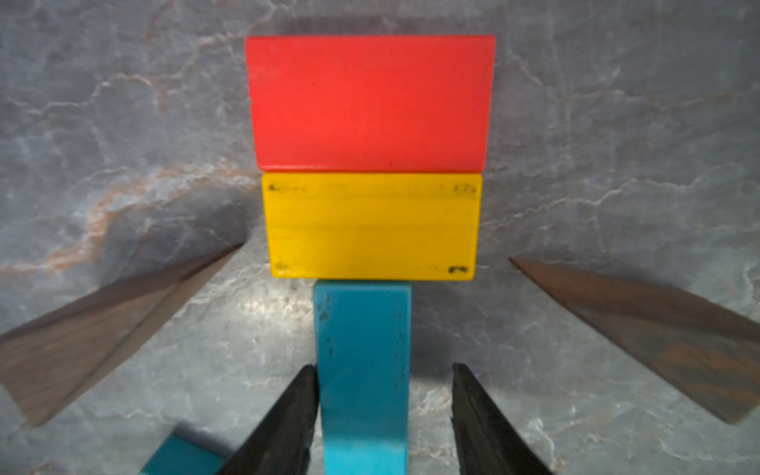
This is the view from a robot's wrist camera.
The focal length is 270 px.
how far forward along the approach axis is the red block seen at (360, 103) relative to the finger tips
0.012 m

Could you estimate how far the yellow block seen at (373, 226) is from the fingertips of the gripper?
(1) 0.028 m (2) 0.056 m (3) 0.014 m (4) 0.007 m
(2) 0.056 m

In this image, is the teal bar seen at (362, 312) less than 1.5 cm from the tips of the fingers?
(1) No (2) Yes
(1) No

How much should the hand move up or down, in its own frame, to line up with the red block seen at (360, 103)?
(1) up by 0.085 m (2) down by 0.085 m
(1) up by 0.085 m

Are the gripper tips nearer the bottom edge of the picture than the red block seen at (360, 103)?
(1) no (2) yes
(2) yes

